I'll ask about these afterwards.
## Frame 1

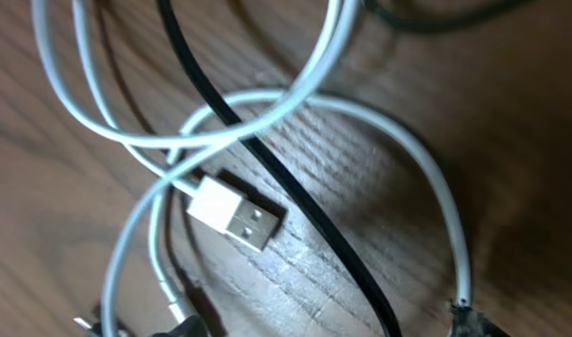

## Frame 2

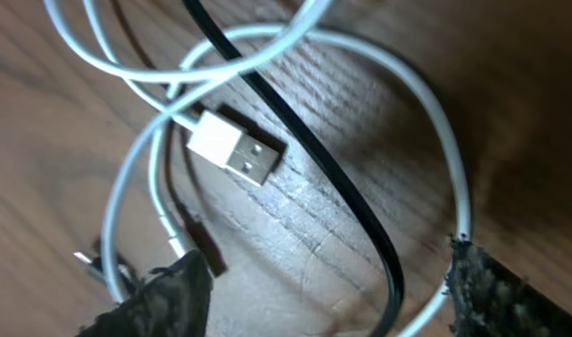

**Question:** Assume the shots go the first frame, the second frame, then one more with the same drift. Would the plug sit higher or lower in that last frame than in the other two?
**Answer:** higher

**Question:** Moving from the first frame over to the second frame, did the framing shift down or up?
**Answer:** down

